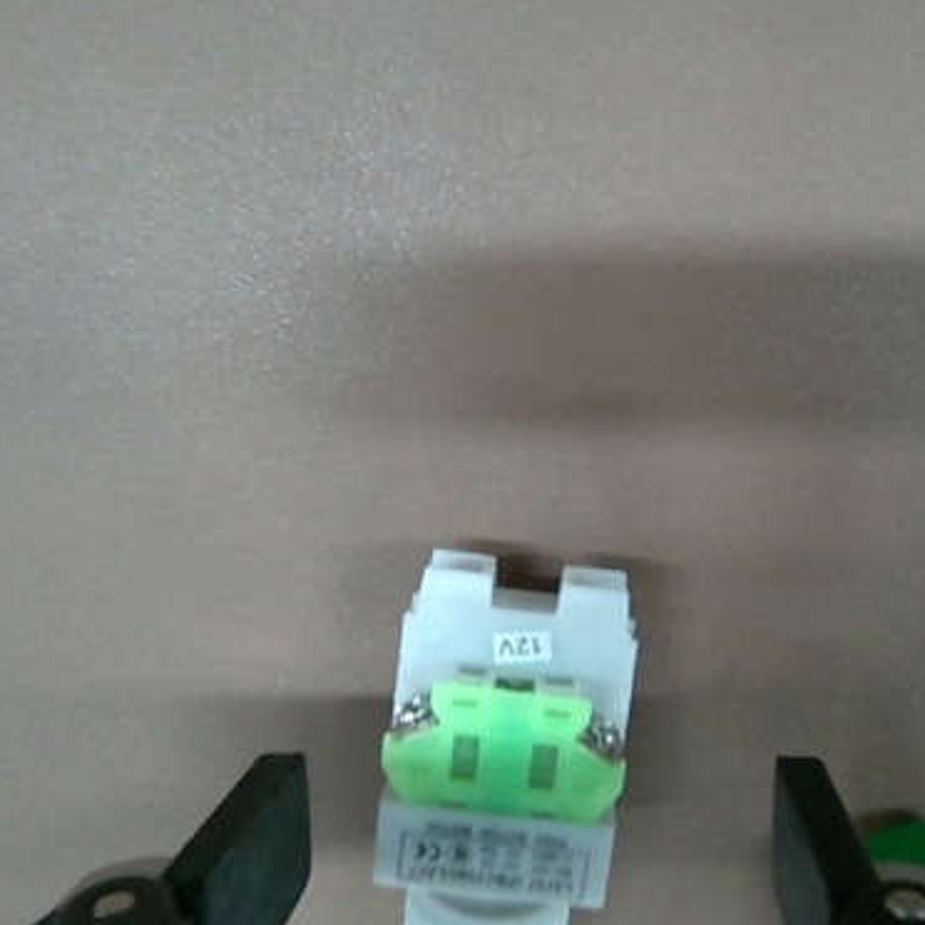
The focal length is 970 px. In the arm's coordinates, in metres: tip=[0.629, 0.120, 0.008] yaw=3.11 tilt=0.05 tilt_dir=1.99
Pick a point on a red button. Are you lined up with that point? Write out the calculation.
Red button: pixel (503, 811)
Going straight down, the gripper lands at: (539, 825)
Offset right in the image ≈ -0.005 m
Offset up in the image ≈ 0.010 m
Image right, in the arm's axes = (cos(yaw), sin(yaw)) = (cos(3.11), sin(3.11)) = (-1.000, 0.032)
Image up, in the arm's axes = (-sin(yaw), cos(yaw)) = (-0.032, -1.000)
Move = offset right · image right + offset up · image up = -0.005 · (-1.000, 0.032) + 0.010 · (-0.032, -1.000) = (0.005, -0.010) m
New position = tip + move = (0.629, 0.120) + (0.005, -0.010) = (0.634, 0.110) m
Length of the move = √(0.005² + (-0.010)²) = 0.011 m
Lined up (within 0.02 m)? 0.011 < 0.02, so yes
